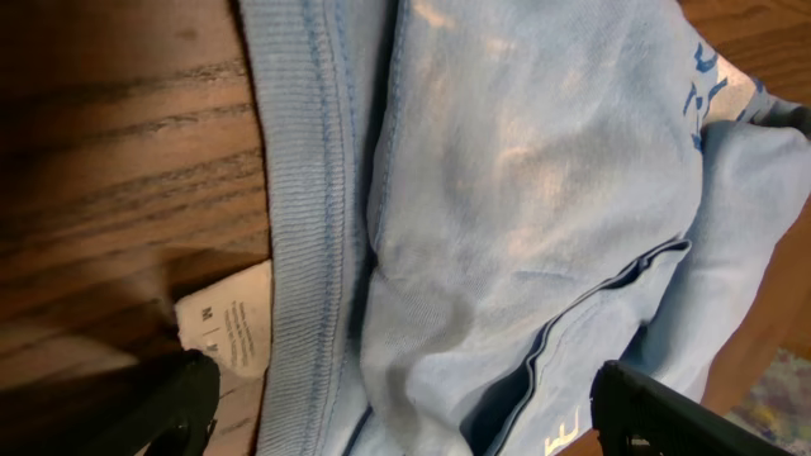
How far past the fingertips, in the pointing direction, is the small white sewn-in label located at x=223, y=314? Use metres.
0.006 metres
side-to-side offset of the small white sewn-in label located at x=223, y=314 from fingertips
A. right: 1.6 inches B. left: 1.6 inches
B
